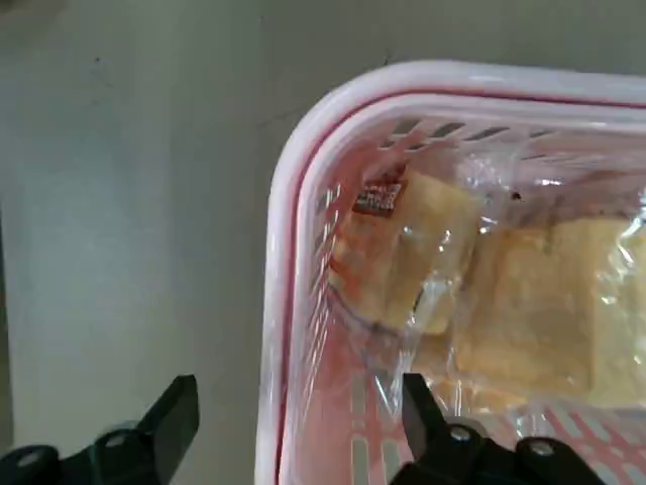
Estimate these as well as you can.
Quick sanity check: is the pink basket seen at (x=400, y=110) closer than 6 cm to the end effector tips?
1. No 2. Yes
1
